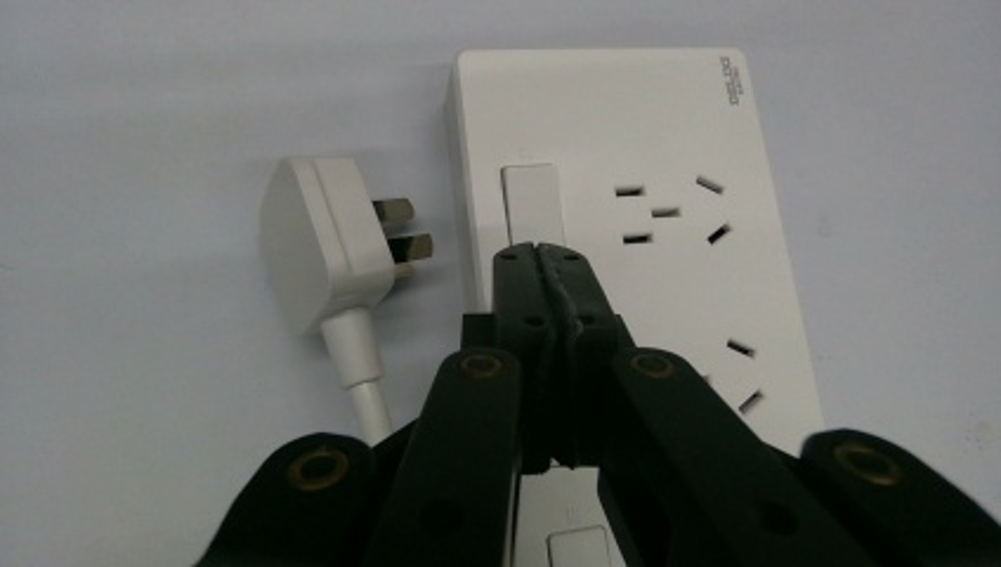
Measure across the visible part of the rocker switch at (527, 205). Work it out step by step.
True size ≈ 1.4 cm
Edges: (506, 208), (560, 203)
Apparent size = √((560 - 506)² + (208 - 203)²) = 54 px
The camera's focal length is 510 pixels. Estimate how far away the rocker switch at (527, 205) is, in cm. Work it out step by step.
Depth = focal length × true size / apparent size = 510 × 1.4 / 54 = 13.2 cm
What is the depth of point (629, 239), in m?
0.132
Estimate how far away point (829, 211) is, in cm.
17.3
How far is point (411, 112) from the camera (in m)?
0.155
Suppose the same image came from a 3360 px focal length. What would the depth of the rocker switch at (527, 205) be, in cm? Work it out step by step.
Depth = focal length × true size / apparent size = 3360 × 1.4 / 54 = 87.1 cm
